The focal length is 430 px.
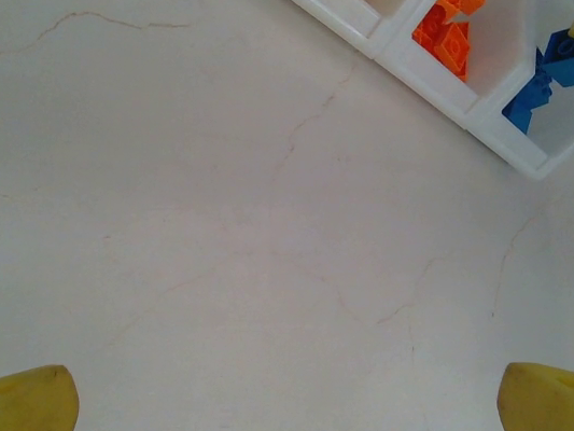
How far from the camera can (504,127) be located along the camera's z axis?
1.301ft

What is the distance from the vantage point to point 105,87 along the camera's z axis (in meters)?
0.243

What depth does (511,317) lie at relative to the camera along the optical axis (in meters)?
0.426

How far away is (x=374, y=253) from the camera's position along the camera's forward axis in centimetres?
33.7

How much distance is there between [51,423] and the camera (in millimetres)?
84

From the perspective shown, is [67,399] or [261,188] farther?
[261,188]

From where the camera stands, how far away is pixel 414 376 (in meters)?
0.338

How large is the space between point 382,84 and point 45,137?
27.4cm

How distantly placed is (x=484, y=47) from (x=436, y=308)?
0.245m

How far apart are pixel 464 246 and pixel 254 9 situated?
0.279m

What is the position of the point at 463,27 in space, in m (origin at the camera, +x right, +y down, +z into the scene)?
(0.170, -0.181, 0.413)

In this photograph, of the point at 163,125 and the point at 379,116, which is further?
the point at 379,116

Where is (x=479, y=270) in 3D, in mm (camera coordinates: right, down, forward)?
(187, 54, 410)

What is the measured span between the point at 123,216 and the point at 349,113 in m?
0.200

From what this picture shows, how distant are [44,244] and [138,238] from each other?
0.047m

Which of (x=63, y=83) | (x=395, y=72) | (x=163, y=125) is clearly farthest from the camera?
(x=395, y=72)

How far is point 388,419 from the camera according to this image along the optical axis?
0.315 meters

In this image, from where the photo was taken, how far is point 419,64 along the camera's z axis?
345 mm

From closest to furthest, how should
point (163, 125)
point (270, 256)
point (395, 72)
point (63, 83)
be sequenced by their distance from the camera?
point (63, 83) < point (163, 125) < point (270, 256) < point (395, 72)

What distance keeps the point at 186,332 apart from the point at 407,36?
268mm

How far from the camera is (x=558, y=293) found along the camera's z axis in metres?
0.487

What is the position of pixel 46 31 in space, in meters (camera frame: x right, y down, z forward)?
(-0.132, -0.101, 0.231)

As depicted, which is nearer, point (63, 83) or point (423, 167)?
point (63, 83)
